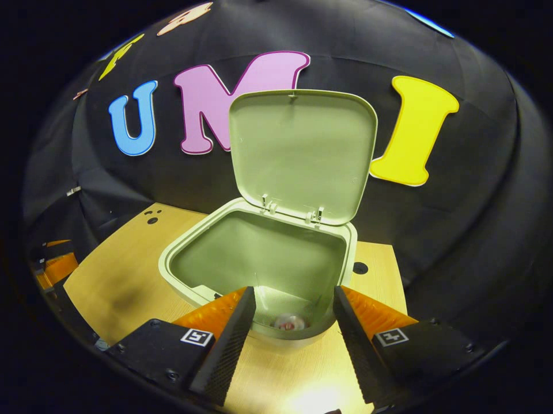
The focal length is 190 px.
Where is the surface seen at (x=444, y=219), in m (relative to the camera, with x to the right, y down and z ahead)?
(0.493, 0.039, 0.374)

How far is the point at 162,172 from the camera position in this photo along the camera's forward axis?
570 mm

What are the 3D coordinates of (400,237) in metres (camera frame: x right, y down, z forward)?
(0.384, 0.106, 0.478)

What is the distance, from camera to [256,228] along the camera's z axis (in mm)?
318

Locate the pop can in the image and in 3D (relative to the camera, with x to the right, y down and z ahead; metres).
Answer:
(288, 322), at (0.018, 0.278, 0.320)

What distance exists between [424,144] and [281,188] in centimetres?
32.4

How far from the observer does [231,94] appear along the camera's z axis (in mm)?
333

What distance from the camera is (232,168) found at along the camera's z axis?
1.569 ft

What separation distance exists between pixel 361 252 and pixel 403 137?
0.425m

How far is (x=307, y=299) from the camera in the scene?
37.2 centimetres

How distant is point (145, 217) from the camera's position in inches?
27.11

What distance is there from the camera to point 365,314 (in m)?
0.085

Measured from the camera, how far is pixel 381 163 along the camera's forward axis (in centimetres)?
34.5

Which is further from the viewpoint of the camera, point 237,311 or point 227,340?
point 237,311

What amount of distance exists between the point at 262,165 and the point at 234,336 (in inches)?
8.98

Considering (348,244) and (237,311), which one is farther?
(348,244)

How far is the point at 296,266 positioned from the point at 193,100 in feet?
1.656

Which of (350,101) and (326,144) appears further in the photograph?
(326,144)
